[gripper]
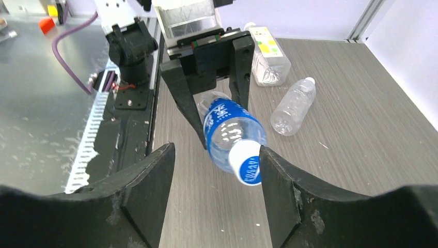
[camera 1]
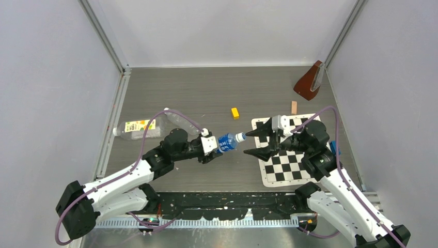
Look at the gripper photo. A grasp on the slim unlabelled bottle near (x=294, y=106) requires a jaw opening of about 62 mm.
